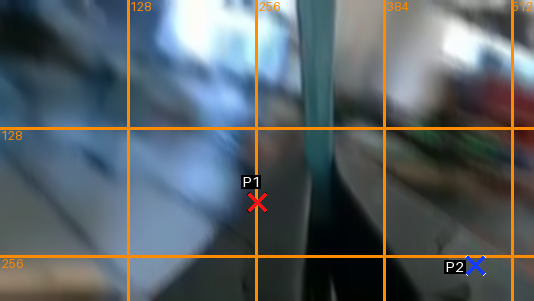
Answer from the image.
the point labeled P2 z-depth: 0.07 metres
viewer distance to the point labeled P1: 0.08 metres
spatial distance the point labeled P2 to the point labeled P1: 0.03 metres
